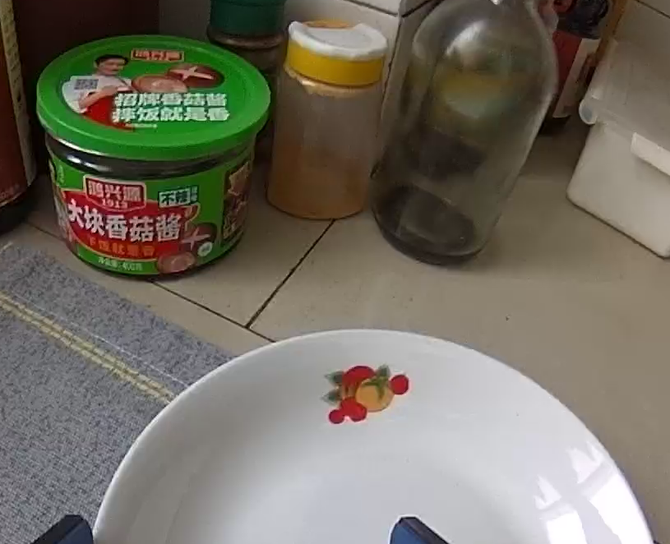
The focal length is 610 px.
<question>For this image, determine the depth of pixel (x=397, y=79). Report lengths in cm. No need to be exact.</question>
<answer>It's roughly 32cm from the lens.</answer>
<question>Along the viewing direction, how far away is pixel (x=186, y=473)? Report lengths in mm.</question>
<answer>181mm from the camera.</answer>
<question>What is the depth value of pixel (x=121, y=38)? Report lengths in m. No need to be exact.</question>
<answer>It's 0.28m away.</answer>
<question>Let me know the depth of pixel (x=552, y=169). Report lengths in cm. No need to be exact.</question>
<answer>44cm or so.</answer>
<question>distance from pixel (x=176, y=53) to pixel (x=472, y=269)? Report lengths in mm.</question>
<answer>Best guess: 190mm.</answer>
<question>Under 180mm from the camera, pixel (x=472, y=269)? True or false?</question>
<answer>False</answer>
